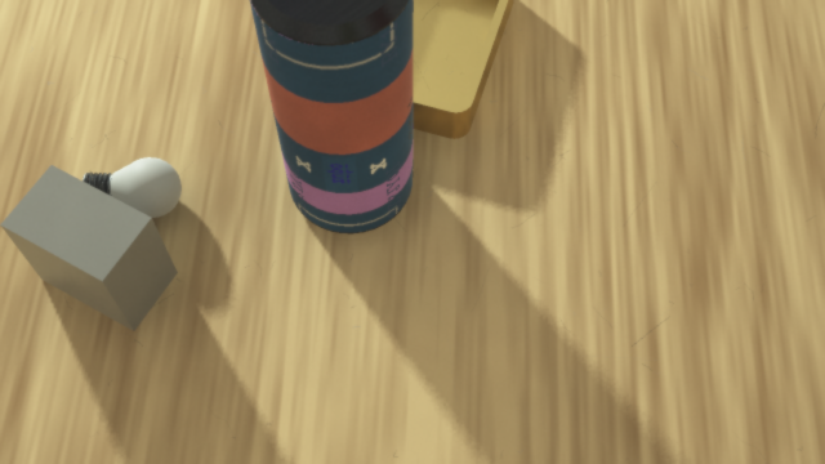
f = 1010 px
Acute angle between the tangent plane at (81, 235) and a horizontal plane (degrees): 0°
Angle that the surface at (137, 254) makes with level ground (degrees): 90°
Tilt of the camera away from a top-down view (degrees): 28°
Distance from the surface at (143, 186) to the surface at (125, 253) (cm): 5cm
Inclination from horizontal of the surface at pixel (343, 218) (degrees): 90°
